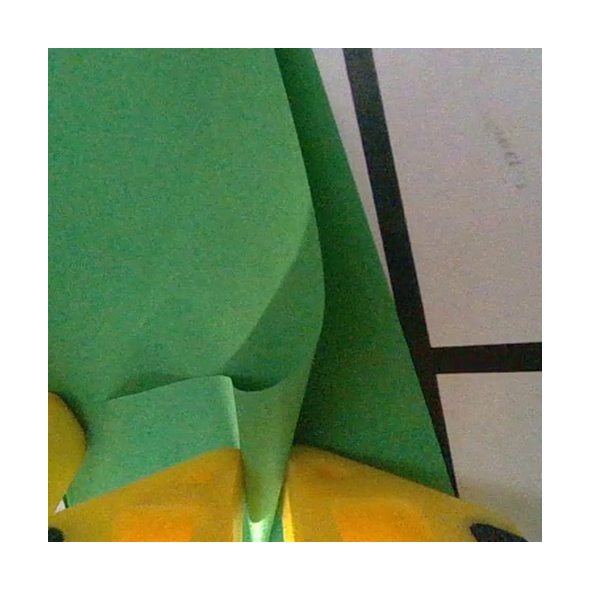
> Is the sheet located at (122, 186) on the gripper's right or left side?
left
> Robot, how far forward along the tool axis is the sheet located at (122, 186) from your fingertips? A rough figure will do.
1in
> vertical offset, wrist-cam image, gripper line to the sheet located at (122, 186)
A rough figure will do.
2in up
